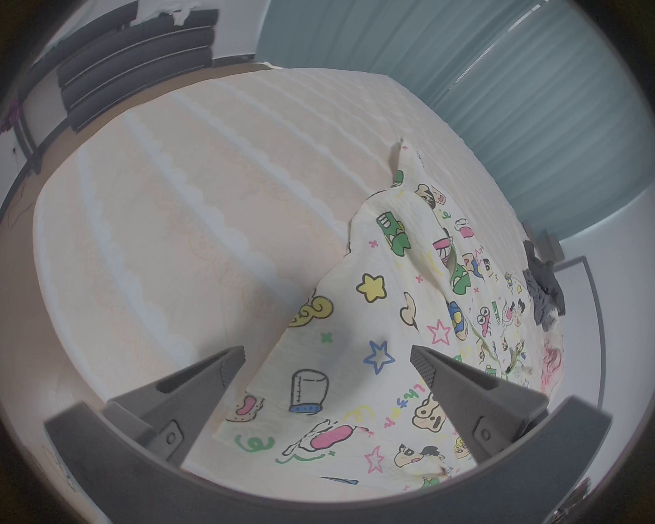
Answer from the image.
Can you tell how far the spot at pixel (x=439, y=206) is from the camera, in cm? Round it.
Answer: 25
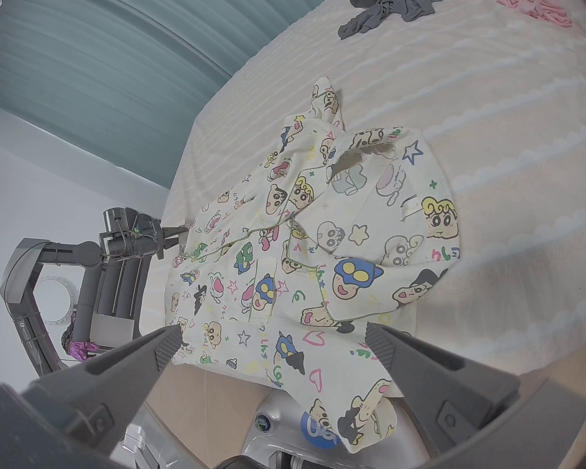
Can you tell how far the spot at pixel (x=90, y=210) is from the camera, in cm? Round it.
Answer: 138
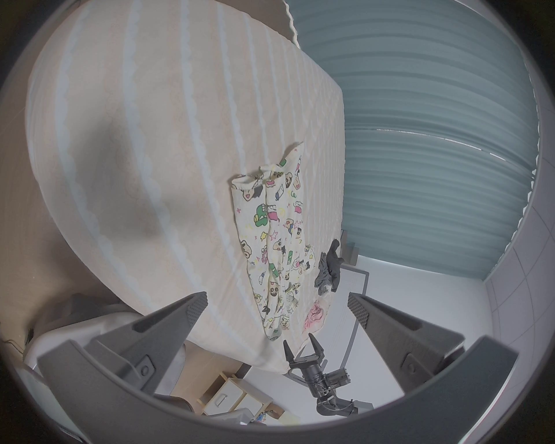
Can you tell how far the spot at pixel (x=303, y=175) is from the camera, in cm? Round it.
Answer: 48
